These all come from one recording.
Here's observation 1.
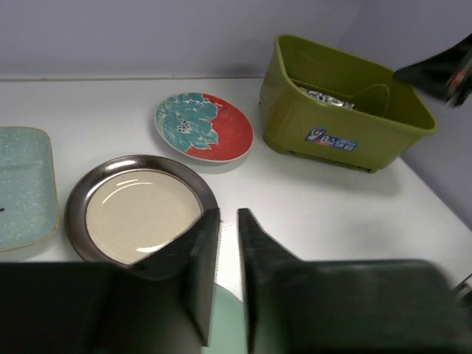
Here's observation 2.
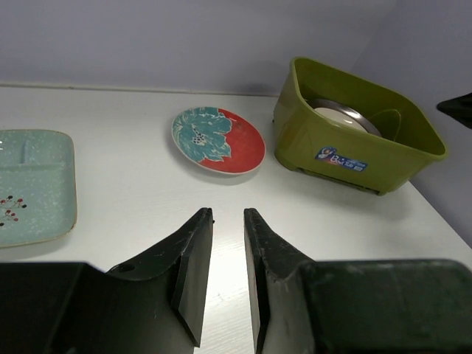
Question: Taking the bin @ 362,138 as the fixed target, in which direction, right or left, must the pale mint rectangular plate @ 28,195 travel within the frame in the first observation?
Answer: Right.

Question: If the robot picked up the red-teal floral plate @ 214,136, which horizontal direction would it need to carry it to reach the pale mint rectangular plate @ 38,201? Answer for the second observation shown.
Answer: Left.

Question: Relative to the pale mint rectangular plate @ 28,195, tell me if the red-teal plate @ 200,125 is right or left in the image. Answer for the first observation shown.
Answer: Right.

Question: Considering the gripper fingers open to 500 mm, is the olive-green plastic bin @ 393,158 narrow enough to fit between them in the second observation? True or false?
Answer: True.

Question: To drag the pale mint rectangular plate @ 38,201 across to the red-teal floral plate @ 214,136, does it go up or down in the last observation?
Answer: Up.

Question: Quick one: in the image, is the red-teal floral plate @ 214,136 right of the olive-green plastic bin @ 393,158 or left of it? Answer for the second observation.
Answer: Left.

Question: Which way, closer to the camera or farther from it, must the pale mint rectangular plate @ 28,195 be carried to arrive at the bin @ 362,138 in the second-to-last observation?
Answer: Farther.

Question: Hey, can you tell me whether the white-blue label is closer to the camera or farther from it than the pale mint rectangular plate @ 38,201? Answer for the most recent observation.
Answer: Farther.

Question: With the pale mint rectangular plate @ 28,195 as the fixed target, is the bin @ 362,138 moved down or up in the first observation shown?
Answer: Down.

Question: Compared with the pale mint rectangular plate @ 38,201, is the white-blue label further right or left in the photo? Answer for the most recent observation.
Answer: Right.

